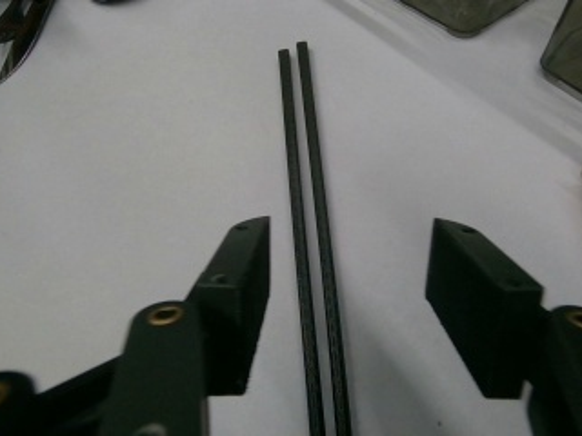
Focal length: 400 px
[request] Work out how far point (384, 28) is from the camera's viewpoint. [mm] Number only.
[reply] 223
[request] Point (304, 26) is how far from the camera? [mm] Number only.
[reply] 236
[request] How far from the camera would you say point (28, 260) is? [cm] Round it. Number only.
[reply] 18
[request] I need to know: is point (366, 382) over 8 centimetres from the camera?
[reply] Yes.
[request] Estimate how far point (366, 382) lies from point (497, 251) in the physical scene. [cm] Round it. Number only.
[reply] 7
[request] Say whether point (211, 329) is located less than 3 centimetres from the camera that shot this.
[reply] No.
